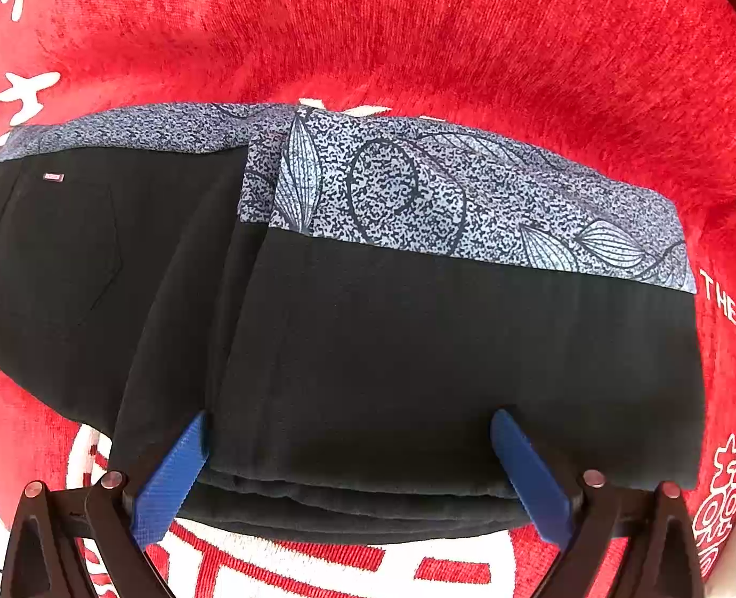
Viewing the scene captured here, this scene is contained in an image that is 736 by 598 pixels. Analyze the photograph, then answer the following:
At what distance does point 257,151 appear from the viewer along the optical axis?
4.95 inches

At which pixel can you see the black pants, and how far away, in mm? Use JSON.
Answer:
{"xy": [412, 356], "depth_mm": 105}

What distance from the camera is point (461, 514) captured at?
9.2cm

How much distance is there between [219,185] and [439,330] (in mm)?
117

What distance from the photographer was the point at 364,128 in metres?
0.116

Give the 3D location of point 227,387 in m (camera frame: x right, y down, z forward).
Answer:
(-0.045, 0.028, 0.098)

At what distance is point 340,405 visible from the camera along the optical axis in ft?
0.322

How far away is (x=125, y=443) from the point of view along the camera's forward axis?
0.307 feet

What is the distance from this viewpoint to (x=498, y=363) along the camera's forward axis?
106mm

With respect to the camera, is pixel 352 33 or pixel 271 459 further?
pixel 352 33

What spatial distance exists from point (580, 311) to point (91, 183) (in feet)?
0.856

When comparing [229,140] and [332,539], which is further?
[229,140]

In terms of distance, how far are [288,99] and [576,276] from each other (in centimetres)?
20.0

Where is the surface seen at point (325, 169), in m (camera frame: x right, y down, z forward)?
(-0.015, -0.047, 0.113)

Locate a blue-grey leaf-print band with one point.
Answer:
(466, 208)

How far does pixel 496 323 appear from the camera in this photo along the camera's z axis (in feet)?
0.362

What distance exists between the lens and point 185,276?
0.121 m

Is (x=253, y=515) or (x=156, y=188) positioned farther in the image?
(x=156, y=188)

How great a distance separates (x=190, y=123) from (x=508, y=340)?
191 millimetres
